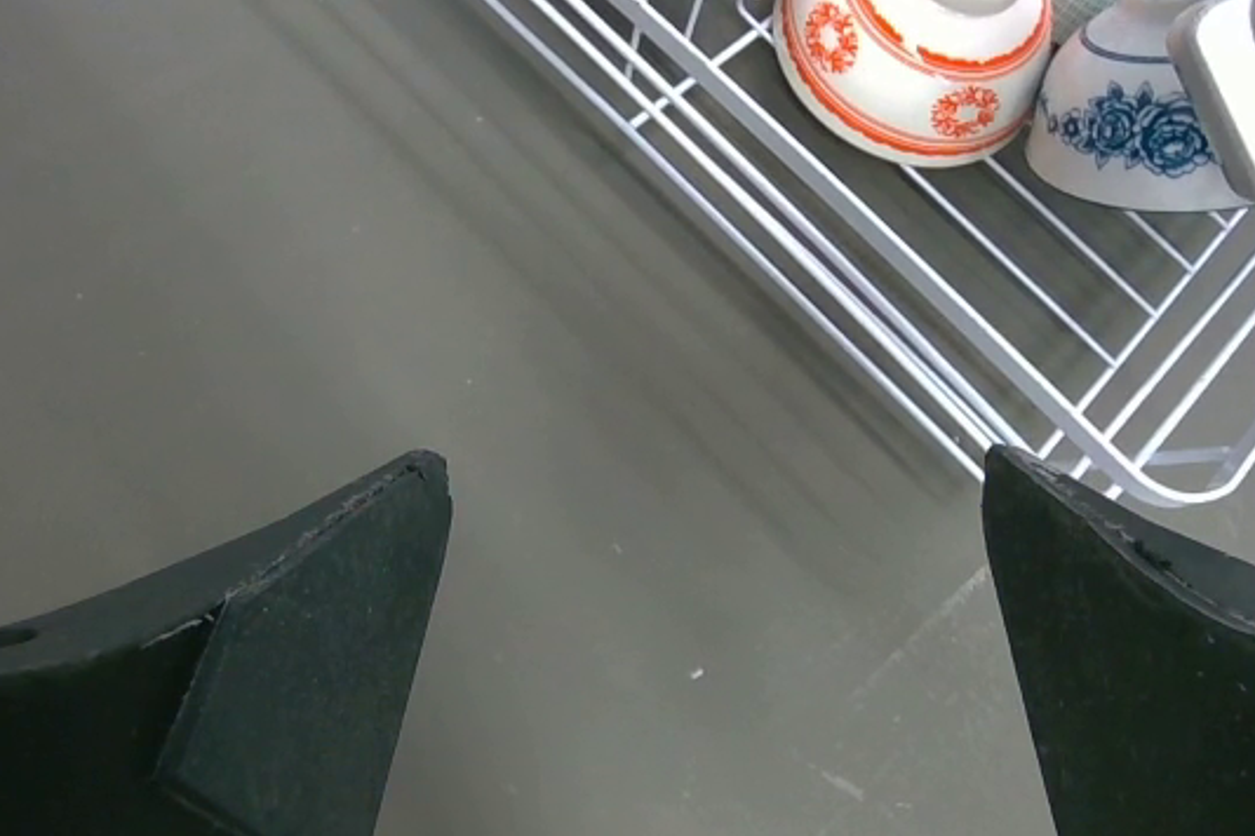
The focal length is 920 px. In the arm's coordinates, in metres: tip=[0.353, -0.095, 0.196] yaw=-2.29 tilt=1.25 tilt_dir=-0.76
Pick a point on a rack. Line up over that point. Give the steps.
Rack: pixel (1030, 318)
Where the gripper would land: (654, 602)
Gap right in the picture ~ 0.148 m
Gap up in the picture ~ 0.114 m
Picture right, in the arm's axes = (cos(yaw), sin(yaw)) = (cos(-2.29), sin(-2.29)) = (-0.659, -0.752)
Picture up, in the arm's axes = (-sin(yaw), cos(yaw)) = (0.752, -0.659)
Move = gap right * picture right + gap up * picture up = 0.148 * (-0.659, -0.752) + 0.114 * (0.752, -0.659) = (-0.012, -0.186) m
New position = tip + move = (0.353, -0.095) + (-0.012, -0.186) = (0.341, -0.281) m
Distance to move = sqrt((-0.012)**2 + (-0.186)**2) = 0.186 m
Lined up to begin with (within 0.02 m)? 0.186 >= 0.02, so no
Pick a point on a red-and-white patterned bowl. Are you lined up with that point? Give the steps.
Red-and-white patterned bowl: pixel (910, 24)
Where the gripper would land: (654, 602)
Gap right in the picture ~ 0.080 m
Gap up in the picture ~ 0.188 m
Picture right, in the arm's axes = (cos(yaw), sin(yaw)) = (cos(-2.29), sin(-2.29)) = (-0.659, -0.752)
Picture up, in the arm's axes = (-sin(yaw), cos(yaw)) = (0.752, -0.659)
Move = gap right * picture right + gap up * picture up = 0.080 * (-0.659, -0.752) + 0.188 * (0.752, -0.659) = (0.089, -0.184) m
New position = tip + move = (0.353, -0.095) + (0.089, -0.184) = (0.442, -0.279) m
Distance to move = sqrt(0.089**2 + (-0.184)**2) = 0.204 m
Lined up (within 0.02 m)? 0.204 >= 0.02, so no
